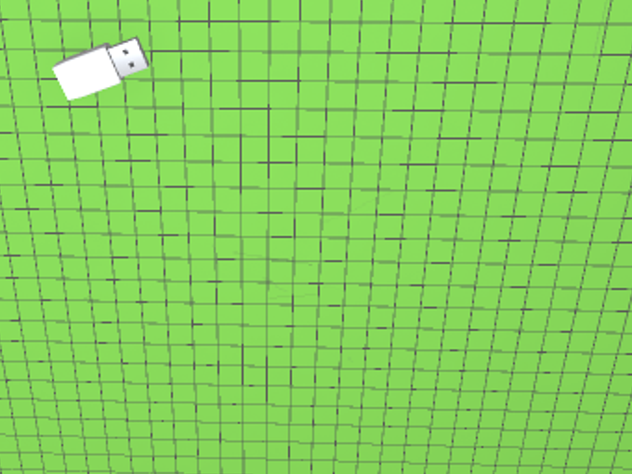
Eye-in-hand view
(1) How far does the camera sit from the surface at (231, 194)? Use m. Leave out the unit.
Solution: 0.359
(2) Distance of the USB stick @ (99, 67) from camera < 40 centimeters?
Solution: yep
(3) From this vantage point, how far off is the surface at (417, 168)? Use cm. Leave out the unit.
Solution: 35.6
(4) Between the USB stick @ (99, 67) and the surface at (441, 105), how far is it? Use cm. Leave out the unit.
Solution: 13.5
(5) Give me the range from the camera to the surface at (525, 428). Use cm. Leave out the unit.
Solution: 42.0
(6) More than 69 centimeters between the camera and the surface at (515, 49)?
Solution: nope
